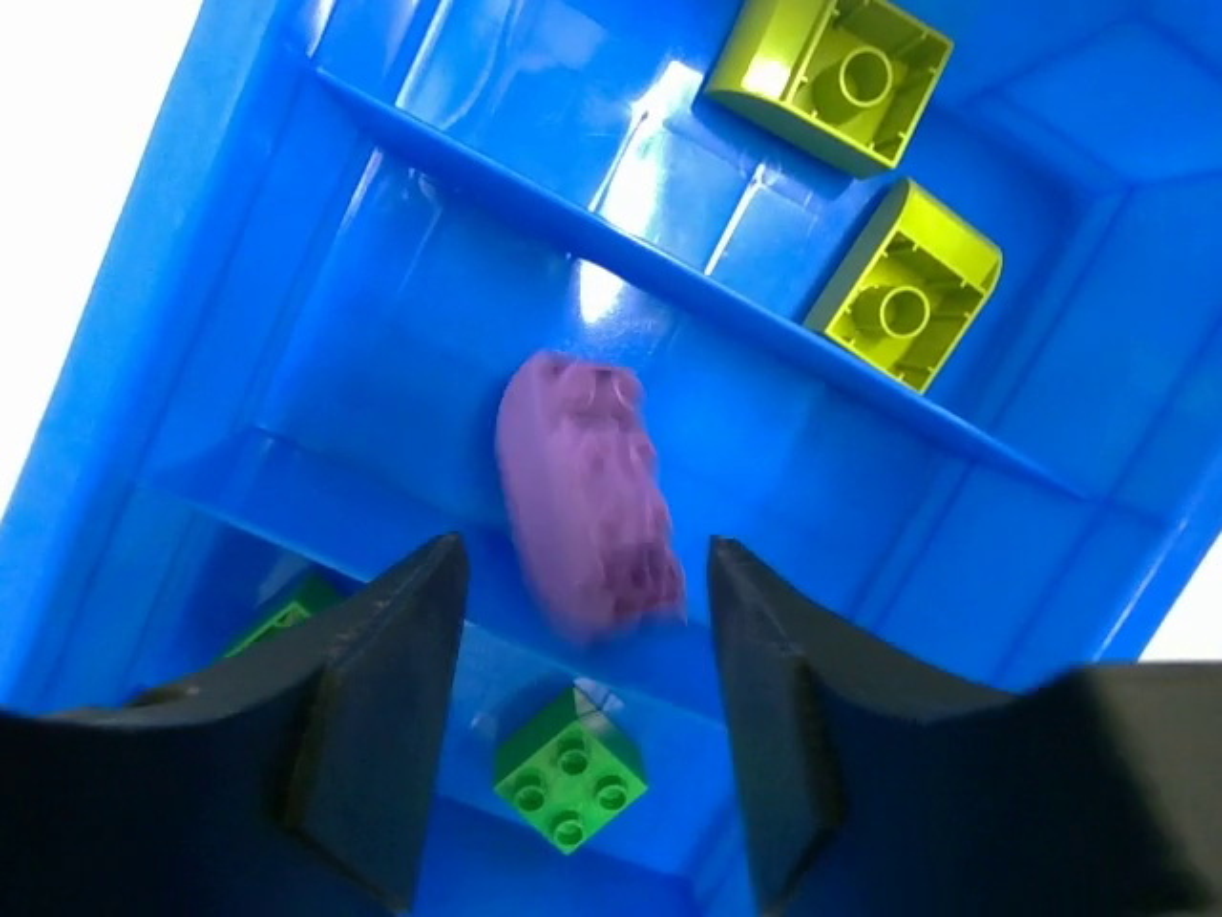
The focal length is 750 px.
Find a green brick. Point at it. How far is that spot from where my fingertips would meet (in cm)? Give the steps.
Where the fingertips would meet: at (584, 553), depth ≈ 14.9 cm
Green brick: at (569, 772), depth ≈ 20.5 cm
Ahead = object depth - fingertip depth = 20.5 - 14.9 = 5.6 cm
Right of the fingertips ≈ -0.7 cm
Down from the fingertips ≈ 6.8 cm
Distance = sqrt(ahead^2 + right^2 + down^2) = sqrt(5.6^2 + (-0.7)^2 + 6.8^2) = 8.8 cm
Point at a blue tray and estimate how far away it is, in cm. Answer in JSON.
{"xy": [396, 195], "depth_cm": 18.5}
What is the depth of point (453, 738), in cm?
21.9
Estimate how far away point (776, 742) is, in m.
0.101
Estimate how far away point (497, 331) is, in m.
0.196
